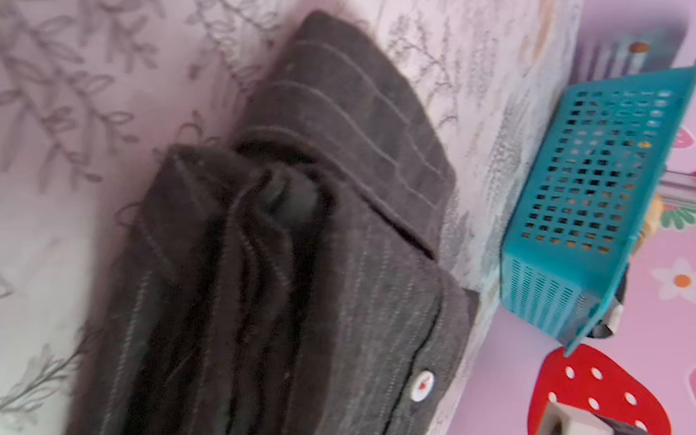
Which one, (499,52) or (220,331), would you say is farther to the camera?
(499,52)

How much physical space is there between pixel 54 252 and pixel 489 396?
81.2cm

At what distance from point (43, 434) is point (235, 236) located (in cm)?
5.2

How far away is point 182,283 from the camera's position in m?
0.083

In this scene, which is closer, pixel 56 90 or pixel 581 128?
pixel 56 90

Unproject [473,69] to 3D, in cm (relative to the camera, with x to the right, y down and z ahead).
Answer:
(5.8, -6.7, 26.6)

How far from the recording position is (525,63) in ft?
1.237

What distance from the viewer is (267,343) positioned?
88 mm

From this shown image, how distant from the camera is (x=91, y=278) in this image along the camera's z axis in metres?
0.076

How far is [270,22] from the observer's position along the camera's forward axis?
10.7cm

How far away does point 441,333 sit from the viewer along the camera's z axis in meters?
0.166

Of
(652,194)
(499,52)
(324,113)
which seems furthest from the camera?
(652,194)

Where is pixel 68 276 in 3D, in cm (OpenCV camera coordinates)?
(-4.9, 0.9, 7.2)

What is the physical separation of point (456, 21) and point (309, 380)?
17.4cm

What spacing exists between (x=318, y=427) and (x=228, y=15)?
78 mm

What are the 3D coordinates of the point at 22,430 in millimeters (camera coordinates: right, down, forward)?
(-59, 36, 69)

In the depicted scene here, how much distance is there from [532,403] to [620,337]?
0.150 meters

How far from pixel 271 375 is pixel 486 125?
0.893ft

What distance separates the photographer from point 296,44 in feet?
0.365

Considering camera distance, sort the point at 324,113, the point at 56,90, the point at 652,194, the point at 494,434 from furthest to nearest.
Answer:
the point at 494,434
the point at 652,194
the point at 324,113
the point at 56,90

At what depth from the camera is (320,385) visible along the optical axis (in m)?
0.088

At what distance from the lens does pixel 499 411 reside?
0.780 m

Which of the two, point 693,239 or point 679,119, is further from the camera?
point 693,239
